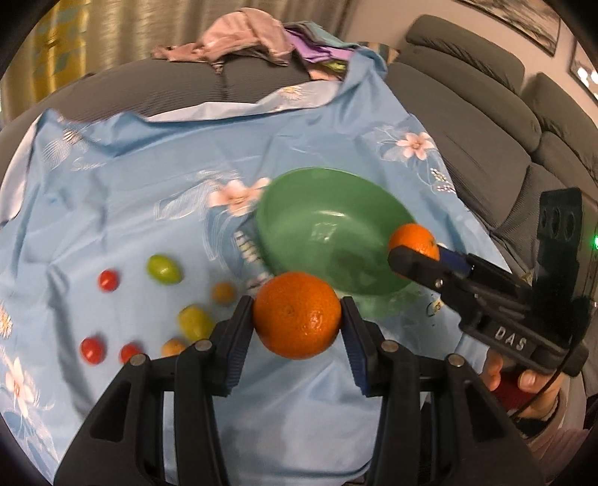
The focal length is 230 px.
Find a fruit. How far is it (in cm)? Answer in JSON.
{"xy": [295, 307], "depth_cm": 9.8}
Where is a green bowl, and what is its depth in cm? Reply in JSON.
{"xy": [327, 223], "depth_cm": 34.2}
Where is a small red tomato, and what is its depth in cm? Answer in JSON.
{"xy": [108, 277], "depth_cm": 20.1}
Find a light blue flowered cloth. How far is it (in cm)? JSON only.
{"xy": [117, 191], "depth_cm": 29.8}
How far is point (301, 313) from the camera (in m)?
0.097
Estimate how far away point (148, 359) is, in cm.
6.2
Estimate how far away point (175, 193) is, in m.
0.322
